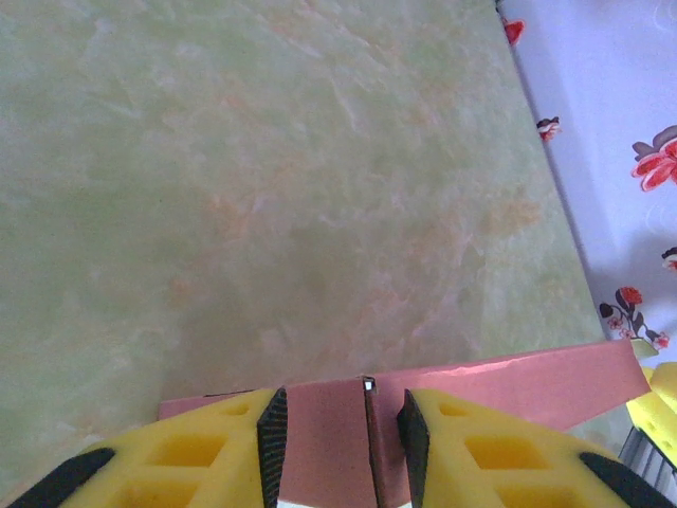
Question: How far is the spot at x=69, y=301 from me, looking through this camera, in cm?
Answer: 17 cm

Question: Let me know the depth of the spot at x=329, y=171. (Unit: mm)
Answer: 285 mm

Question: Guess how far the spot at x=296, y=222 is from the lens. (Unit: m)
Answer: 0.25 m

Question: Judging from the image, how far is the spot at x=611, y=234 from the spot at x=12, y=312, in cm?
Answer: 73 cm

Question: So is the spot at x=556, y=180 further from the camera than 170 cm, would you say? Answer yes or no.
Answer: No

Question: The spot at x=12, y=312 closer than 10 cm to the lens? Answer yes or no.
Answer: No

